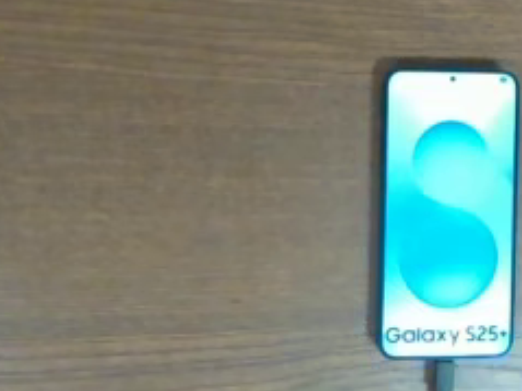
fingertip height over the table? Around 11.5 in.
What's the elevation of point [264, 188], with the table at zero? Around 0.0 in.
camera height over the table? Around 15.2 in.
